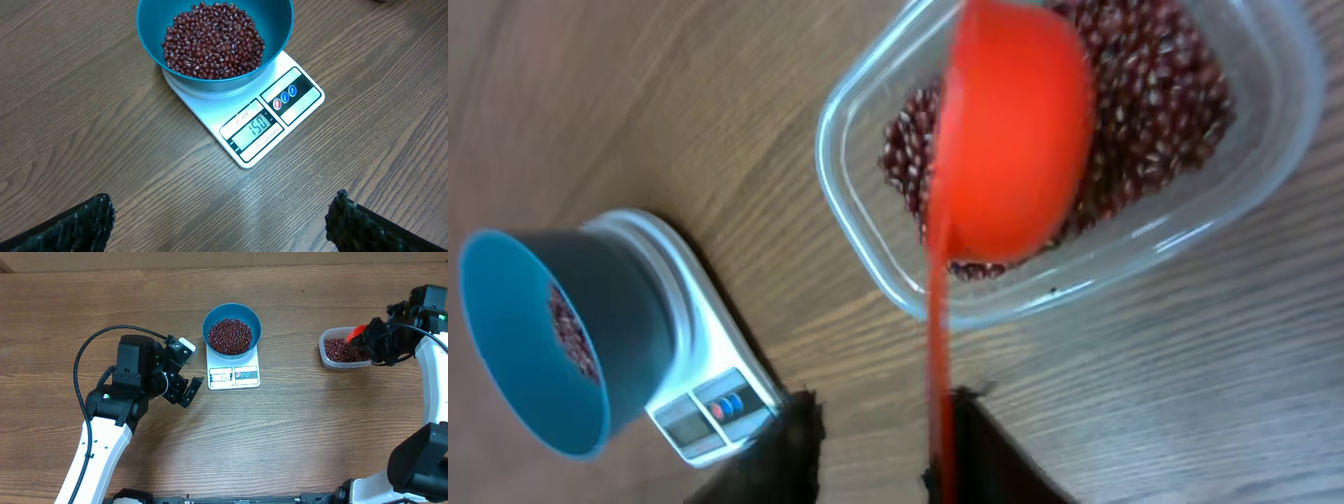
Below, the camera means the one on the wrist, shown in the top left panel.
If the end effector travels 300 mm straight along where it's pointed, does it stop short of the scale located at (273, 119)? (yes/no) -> No.
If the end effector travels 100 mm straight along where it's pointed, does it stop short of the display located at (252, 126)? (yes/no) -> Yes.
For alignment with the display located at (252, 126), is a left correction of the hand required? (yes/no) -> No.
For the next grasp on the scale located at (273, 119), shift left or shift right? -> Right.
